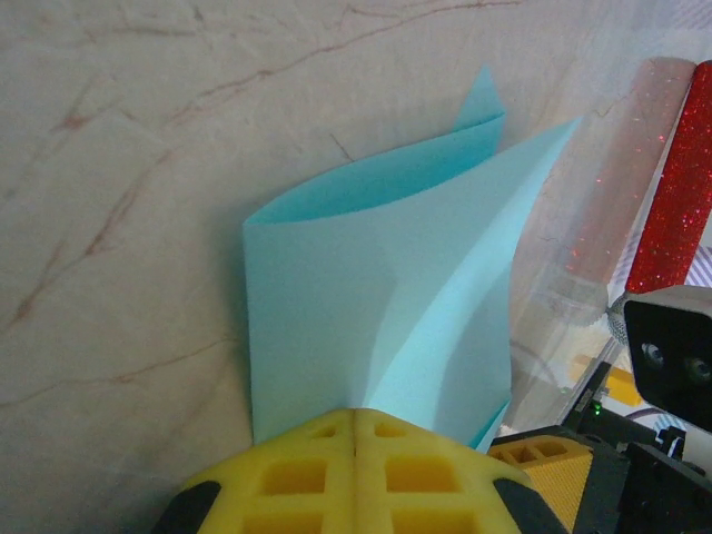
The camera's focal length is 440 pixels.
<question>Tell me the distance from the camera to the point at x=470, y=365. A rough figure will do.</question>
<answer>5 in.</answer>
<question>How far is the point at x=613, y=225 from where the picture was taken? A rough figure will do.</question>
<answer>11 in.</answer>
<question>The point at x=524, y=484 is how far from the point at x=470, y=365? A rough figure will do.</question>
<answer>3 in.</answer>
<question>Can you tell how far the point at x=689, y=357 is from the camera? A rough figure will do.</question>
<answer>6 in.</answer>
<question>Please determine how far apart the point at x=653, y=353 and the point at x=615, y=77 are. A rough figure will do.</question>
<answer>4 in.</answer>
